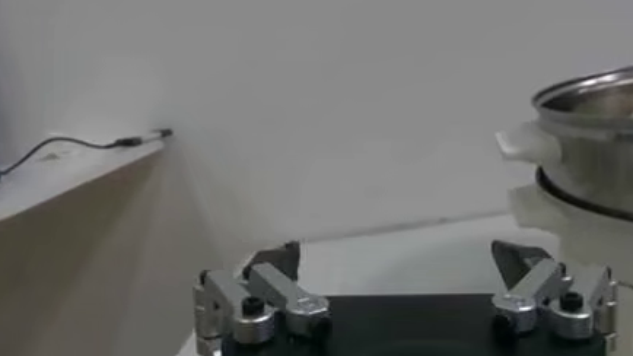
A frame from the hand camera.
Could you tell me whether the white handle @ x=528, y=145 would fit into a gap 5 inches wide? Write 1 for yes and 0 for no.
1
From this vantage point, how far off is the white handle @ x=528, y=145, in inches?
Roughly 15.3 inches
